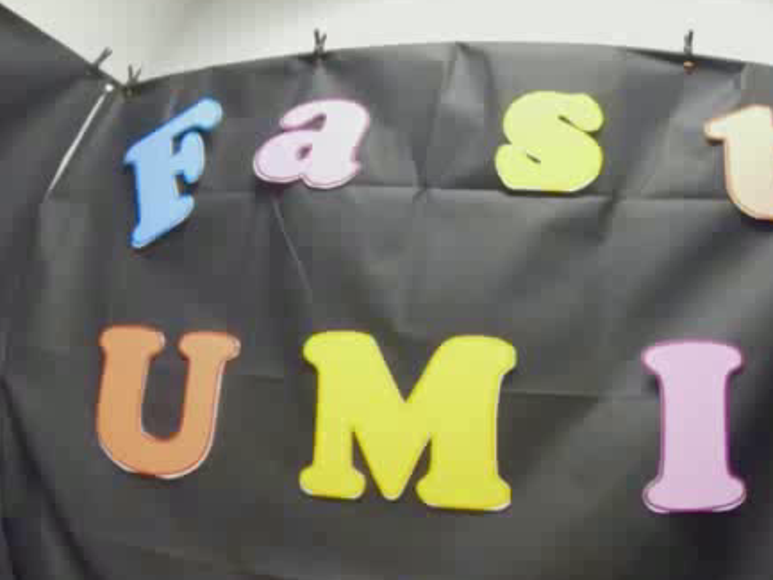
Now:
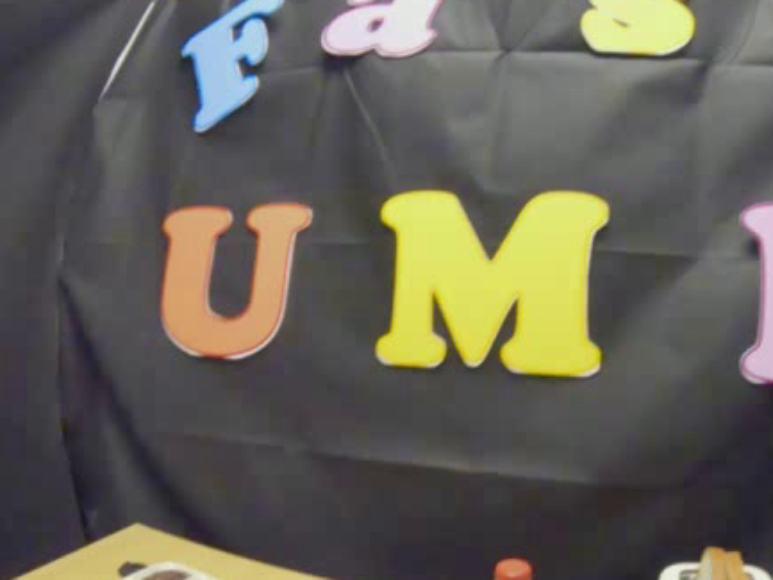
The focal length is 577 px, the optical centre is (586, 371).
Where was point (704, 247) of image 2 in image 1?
[607, 386]
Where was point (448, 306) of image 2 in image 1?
[367, 442]
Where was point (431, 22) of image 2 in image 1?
[355, 153]
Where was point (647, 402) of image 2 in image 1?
[554, 532]
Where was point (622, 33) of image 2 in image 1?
[533, 169]
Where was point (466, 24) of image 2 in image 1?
[389, 156]
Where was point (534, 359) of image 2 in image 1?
[448, 494]
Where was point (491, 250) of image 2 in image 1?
[406, 391]
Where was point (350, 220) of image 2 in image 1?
[275, 354]
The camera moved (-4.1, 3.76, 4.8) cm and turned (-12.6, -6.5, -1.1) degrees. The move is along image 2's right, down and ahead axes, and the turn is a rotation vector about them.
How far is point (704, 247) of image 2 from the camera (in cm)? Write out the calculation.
Same point in image 1: (607, 386)
Lens distortion: too large to triangulate
Depth by eye: about 79.4 cm
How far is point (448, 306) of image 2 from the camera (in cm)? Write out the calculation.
Same point in image 1: (367, 442)
Lens distortion: too large to triangulate
Depth by eye: about 82.6 cm
